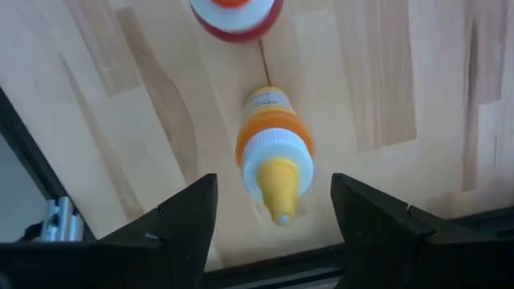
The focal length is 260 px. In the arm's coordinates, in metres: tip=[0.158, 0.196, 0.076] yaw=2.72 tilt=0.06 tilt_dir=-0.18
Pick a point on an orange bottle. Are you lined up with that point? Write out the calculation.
Orange bottle: pixel (271, 156)
Spot straight below the gripper: (278, 126)
Gap right in the picture: about -0.005 m
Gap up in the picture: about 0.019 m (as if seen from straight overhead; perspective puts the point's pixel below the landing spot)
Picture right, in the arm's axes = (cos(yaw), sin(yaw)) = (cos(2.72), sin(2.72)) = (-0.912, 0.409)
Picture up, in the arm's axes = (-sin(yaw), cos(yaw)) = (-0.409, -0.912)
Move = gap right * picture right + gap up * picture up = -0.005 * (-0.912, 0.409) + 0.019 * (-0.409, -0.912) = (-0.003, -0.019) m
Target = tip + move = (0.158, 0.196) + (-0.003, -0.019) = (0.155, 0.177) m
Distance to move = sqrt((-0.003)^2 + (-0.019)^2) = 0.019 m
Lined up (within 0.02 m)? 0.019 < 0.02, so yes
